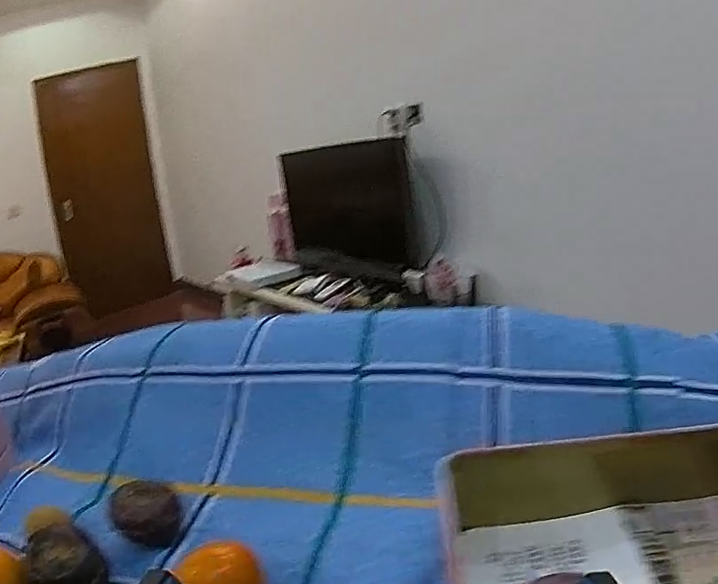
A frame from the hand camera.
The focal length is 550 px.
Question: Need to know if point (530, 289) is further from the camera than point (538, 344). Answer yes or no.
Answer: Yes.

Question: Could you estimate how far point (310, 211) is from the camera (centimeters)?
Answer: About 221.0 cm.

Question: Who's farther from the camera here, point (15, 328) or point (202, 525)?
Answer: Point (15, 328).

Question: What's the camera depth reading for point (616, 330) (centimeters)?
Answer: About 30.5 cm.

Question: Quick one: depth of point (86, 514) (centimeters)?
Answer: About 27.5 cm.

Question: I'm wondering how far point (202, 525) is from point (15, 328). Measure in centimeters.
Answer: About 324.4 cm.

